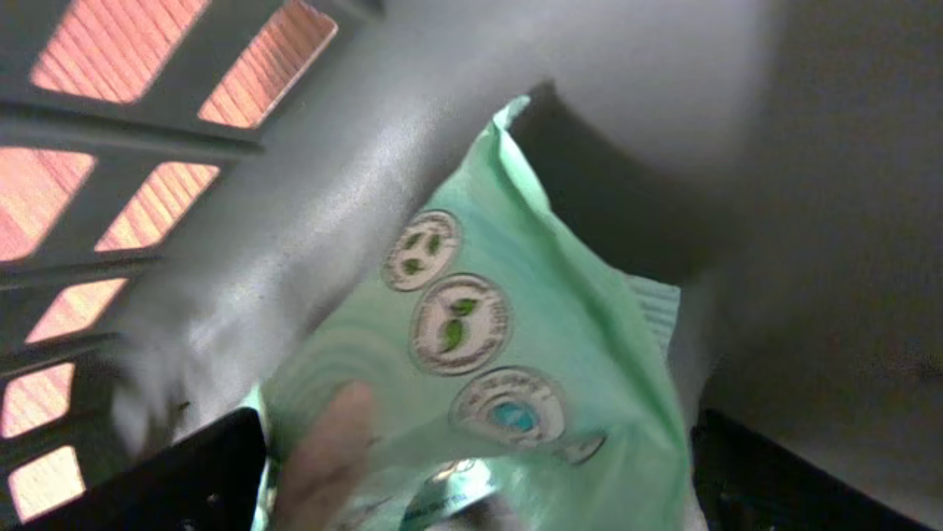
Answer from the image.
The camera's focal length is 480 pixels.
Do the fingers need to come up or go down in the wrist cam's view to aim at the green packet?
up
camera to the green packet distance pls
Report lengths in centimeters.
8 centimetres
